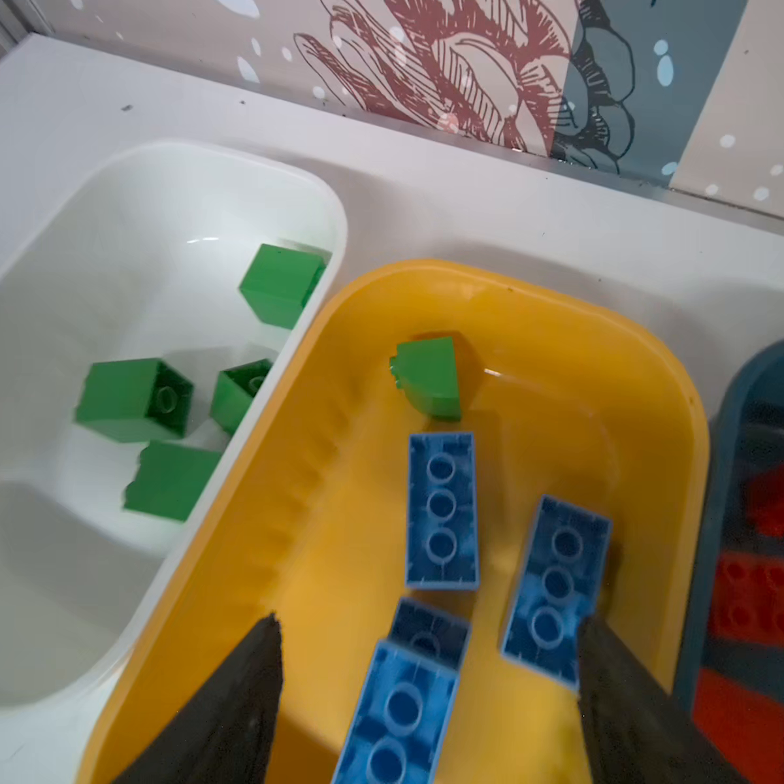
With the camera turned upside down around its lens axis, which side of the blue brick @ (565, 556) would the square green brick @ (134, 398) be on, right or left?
right
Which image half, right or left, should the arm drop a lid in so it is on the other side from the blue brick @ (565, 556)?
left
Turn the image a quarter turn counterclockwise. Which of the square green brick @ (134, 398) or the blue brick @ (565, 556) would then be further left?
the square green brick
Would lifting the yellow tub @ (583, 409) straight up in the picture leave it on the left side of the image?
no
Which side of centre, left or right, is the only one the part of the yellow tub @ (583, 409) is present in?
right
